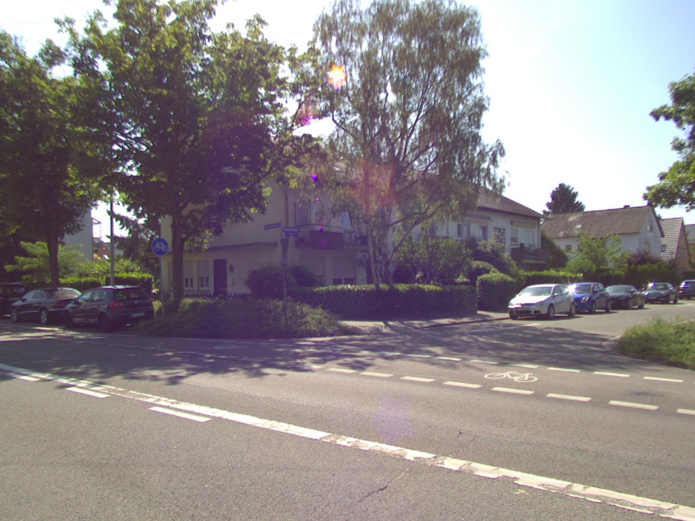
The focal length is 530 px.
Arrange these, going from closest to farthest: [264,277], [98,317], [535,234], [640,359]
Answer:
[640,359]
[98,317]
[264,277]
[535,234]

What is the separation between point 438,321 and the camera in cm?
2146

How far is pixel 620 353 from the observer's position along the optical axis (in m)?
11.6

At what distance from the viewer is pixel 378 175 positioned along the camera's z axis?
69.9 ft

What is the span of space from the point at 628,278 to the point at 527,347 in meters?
39.0

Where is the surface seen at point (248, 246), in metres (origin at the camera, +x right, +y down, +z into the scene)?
(-4.79, -0.68, 25.12)

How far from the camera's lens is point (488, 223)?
1575 inches

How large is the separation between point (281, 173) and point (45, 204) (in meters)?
13.1

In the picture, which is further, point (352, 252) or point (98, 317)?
point (352, 252)

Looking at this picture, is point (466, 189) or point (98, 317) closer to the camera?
point (98, 317)

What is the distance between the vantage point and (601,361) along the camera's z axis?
33.5 ft

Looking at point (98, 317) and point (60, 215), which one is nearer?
point (98, 317)

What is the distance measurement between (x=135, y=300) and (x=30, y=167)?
28.7 feet

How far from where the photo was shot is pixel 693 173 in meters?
16.3

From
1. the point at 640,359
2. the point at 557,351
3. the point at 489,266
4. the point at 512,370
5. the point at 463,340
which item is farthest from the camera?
the point at 489,266

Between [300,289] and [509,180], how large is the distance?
957 cm

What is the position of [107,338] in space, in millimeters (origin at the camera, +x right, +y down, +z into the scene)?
(-7052, 2238, 15039)

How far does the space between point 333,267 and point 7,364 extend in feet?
65.2

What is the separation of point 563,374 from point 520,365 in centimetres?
103

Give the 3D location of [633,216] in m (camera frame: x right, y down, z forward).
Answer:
(34.27, -5.05, 65.11)

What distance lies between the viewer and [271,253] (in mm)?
25887

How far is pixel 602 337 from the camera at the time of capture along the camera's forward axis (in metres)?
15.3

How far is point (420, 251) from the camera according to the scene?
25.8 m
